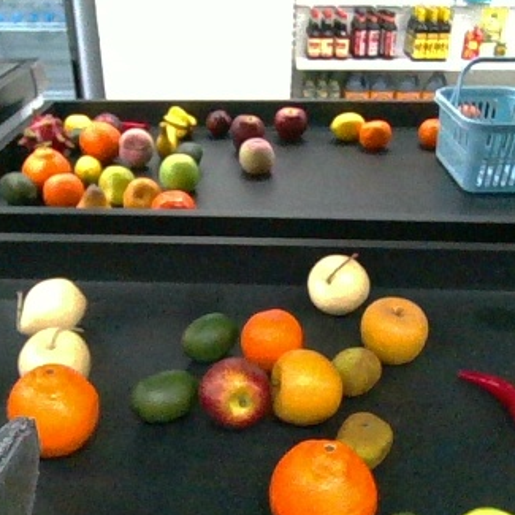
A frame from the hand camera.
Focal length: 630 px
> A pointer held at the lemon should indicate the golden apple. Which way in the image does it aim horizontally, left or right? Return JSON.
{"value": "right"}
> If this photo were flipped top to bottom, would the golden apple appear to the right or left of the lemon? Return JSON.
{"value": "right"}
